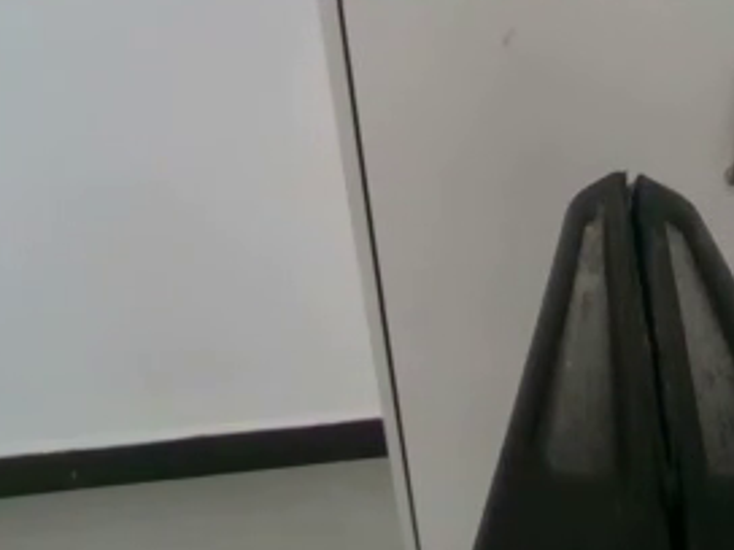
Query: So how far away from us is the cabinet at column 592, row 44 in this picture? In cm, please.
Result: 44.9cm
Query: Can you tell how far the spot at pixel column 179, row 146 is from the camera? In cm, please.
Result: 83.5cm
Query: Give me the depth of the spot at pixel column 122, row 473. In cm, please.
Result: 113.1cm
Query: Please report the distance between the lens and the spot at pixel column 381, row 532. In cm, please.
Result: 106.0cm
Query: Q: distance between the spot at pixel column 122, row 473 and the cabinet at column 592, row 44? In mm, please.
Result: 864mm
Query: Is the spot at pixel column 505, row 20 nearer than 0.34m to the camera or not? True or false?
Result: false
